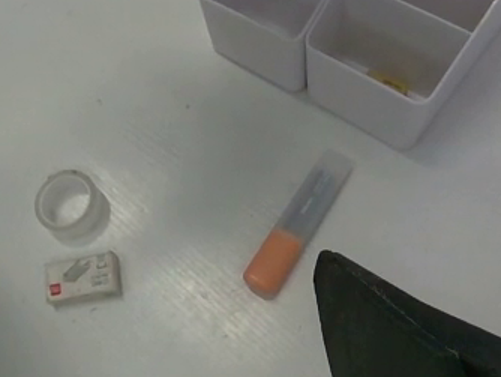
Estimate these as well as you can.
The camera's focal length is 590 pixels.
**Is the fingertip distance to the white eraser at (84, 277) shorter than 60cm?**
yes

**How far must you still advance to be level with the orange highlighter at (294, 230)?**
Along the tool axis, the orange highlighter at (294, 230) sits beyond the tool tip by 16.7cm.

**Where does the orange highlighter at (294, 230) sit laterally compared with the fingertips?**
For the fingers to line up with the orange highlighter at (294, 230), the hand should shift 9.5cm to the right.

